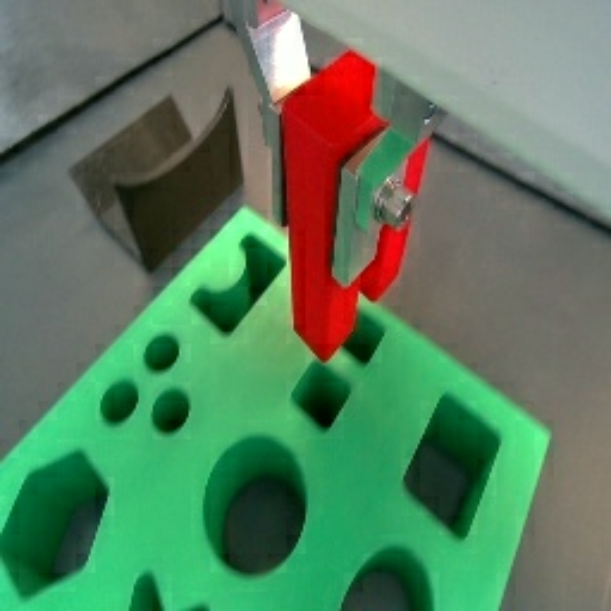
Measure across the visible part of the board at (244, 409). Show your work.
Actual span ≈ 26.5 cm
Opposite edges: (51, 409), (516, 409)
Span in the image = 516 - 51 = 465 px
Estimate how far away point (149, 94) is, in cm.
46.2
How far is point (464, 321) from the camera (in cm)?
29.5
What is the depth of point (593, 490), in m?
0.233
